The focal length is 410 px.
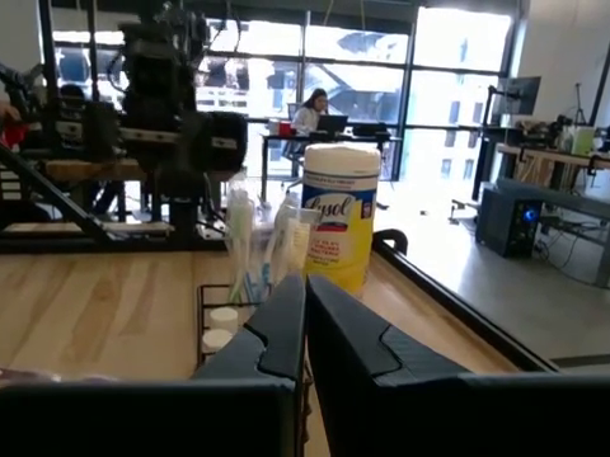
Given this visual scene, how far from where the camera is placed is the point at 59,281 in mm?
577

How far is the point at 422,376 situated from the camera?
6.0 cm

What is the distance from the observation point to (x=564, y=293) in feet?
8.903

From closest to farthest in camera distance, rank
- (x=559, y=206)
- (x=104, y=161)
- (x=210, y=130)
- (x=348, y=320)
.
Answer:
1. (x=348, y=320)
2. (x=104, y=161)
3. (x=210, y=130)
4. (x=559, y=206)

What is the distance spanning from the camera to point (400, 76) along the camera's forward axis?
4.667 metres

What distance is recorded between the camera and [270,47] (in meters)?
4.227

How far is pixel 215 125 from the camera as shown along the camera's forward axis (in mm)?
411

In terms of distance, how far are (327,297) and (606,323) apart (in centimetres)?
286.6

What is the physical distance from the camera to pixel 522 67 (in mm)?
4659

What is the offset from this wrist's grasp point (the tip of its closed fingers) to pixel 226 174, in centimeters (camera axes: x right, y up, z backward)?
(-8.4, 7.4, -32.0)

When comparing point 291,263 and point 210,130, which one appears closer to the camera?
point 291,263

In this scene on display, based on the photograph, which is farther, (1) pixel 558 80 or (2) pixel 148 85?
(1) pixel 558 80

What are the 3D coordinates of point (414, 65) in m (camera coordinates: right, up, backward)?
(1.207, 1.809, -4.658)

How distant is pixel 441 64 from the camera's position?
15.578 feet

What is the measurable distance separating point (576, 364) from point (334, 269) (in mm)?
1889

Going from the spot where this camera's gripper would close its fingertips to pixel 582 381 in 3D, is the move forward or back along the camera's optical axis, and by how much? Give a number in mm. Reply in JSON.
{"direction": "back", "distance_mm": 72}

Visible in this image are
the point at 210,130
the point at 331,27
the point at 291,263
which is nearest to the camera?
the point at 291,263

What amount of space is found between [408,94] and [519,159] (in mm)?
1532

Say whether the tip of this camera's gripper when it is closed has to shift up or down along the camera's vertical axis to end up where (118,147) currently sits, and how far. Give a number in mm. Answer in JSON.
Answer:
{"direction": "up", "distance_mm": 96}

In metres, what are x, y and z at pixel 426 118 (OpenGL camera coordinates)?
(1.374, 1.256, -4.827)

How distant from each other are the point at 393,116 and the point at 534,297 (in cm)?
274.8

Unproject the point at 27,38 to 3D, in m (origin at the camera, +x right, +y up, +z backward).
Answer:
(-2.125, 1.455, -2.964)

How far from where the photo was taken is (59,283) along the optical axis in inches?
22.39

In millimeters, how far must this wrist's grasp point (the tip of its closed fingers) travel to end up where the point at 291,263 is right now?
176

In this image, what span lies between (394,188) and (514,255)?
1.756 meters

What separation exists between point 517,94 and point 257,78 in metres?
2.470

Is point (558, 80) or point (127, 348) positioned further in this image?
point (558, 80)
